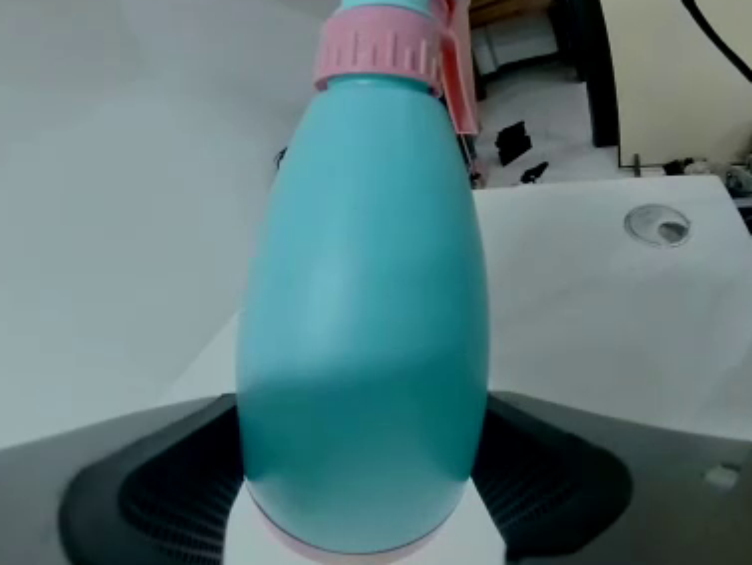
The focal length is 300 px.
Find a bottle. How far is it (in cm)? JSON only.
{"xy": [362, 366], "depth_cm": 5.5}
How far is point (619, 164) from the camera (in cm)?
127.6
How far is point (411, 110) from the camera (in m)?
0.060
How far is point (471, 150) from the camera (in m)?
1.685
